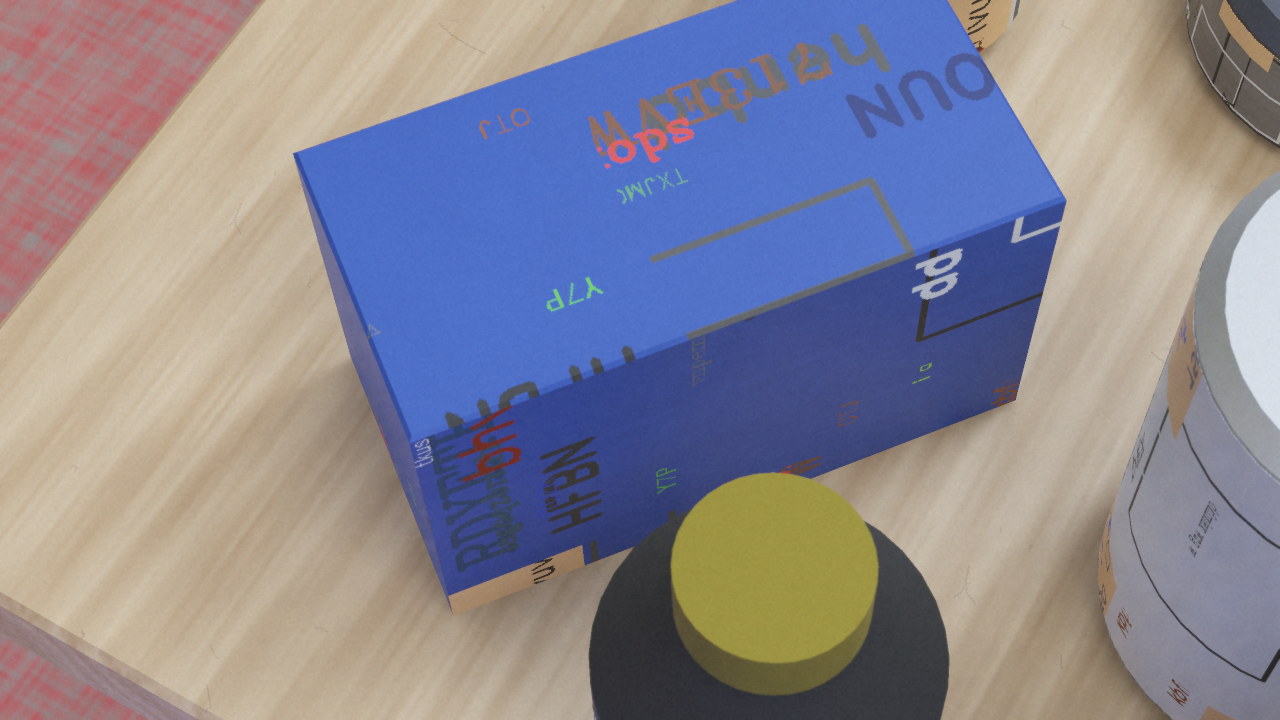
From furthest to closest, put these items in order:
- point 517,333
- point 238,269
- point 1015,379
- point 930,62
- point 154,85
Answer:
point 154,85 → point 238,269 → point 1015,379 → point 930,62 → point 517,333

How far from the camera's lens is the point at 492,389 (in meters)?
0.388

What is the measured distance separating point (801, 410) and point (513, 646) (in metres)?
0.074

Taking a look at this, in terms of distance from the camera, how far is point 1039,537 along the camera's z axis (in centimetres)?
45.8

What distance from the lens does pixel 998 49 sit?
0.516 metres

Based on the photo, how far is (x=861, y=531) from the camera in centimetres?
33.2

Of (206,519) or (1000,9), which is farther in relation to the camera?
(1000,9)

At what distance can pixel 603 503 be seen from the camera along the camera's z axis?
0.435m

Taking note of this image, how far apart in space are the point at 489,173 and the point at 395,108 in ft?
0.357

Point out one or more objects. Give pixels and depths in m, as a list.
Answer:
- bottle (768,615): 0.326 m

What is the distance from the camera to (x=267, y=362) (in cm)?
48.1

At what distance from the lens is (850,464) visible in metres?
0.466

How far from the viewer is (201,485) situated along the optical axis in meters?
0.468

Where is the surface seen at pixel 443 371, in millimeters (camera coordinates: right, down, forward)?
(-34, 2, 390)

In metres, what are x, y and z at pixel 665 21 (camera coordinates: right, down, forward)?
(0.006, -0.078, 0.522)

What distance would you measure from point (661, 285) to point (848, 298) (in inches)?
1.33

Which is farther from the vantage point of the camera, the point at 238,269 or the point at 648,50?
the point at 238,269

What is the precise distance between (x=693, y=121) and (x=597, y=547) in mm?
91
